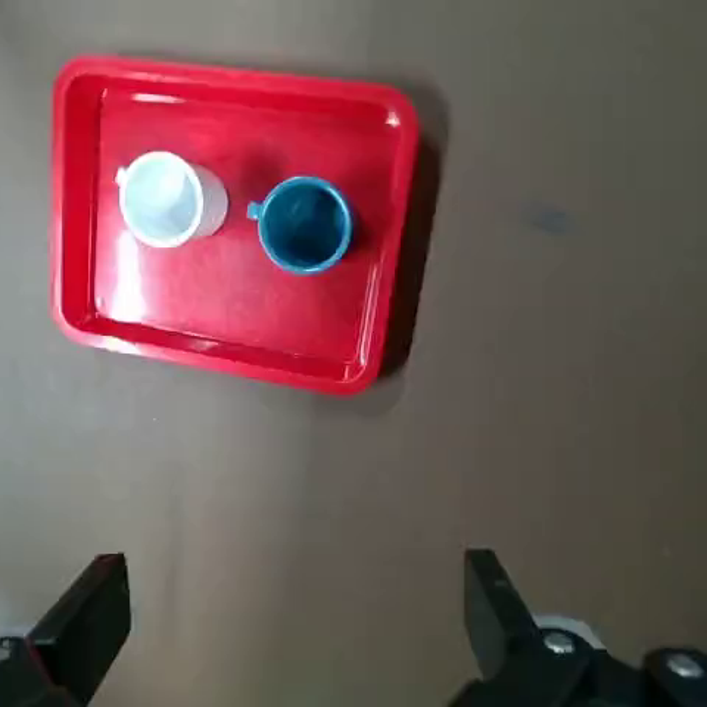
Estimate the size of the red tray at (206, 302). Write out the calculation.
Actual span ≈ 26.3 cm
Edge pixels: (208, 366), (241, 69)
Span in pixels = √((241 - 208)² + (366 - 69)²) = 299 px
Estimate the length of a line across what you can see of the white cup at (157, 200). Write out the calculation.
Actual span ≈ 8.8 cm
Edge pixels: (123, 213), (218, 179)
Span in pixels = √((218 - 123)² + (213 - 179)²) = 101 px
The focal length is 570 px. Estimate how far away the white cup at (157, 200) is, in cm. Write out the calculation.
Distance from the camera = focal length × actual span / span in pixels = 570 × 8.8 / 101 = 49.7 cm
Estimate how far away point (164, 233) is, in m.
0.496
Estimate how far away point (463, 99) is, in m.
0.471
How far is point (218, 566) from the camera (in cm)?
62.8
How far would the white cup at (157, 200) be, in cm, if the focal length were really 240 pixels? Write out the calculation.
Distance from the camera = focal length × actual span / span in pixels = 240 × 8.8 / 101 = 20.9 cm
